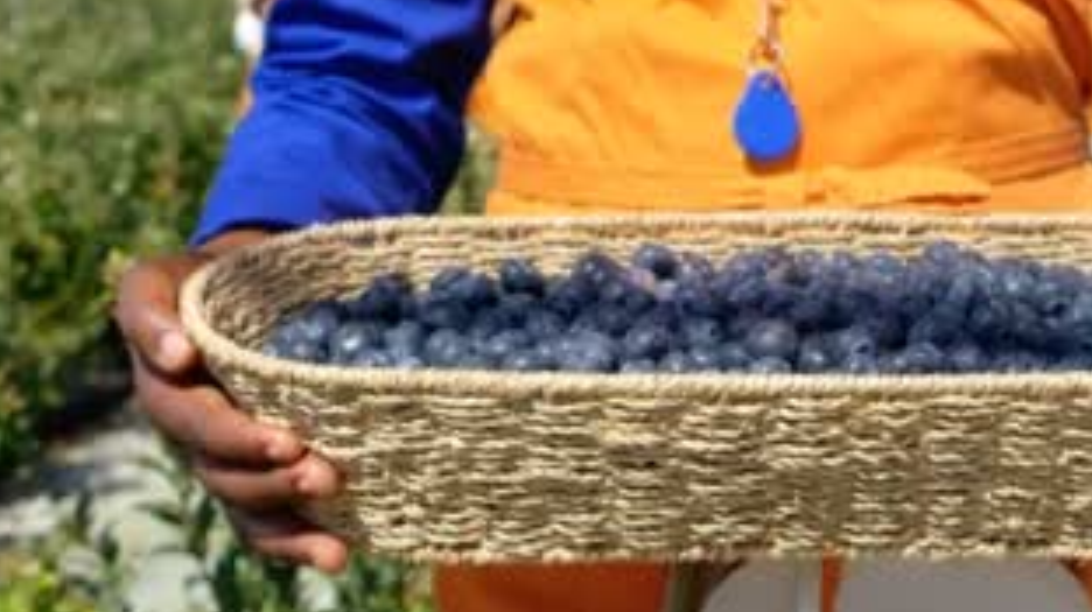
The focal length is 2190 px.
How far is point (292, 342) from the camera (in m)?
1.152
